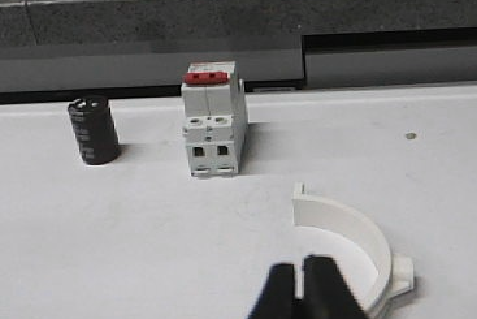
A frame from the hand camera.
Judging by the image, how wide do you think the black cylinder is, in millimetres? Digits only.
28

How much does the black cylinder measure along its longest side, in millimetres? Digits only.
52

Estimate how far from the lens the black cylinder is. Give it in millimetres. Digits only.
470

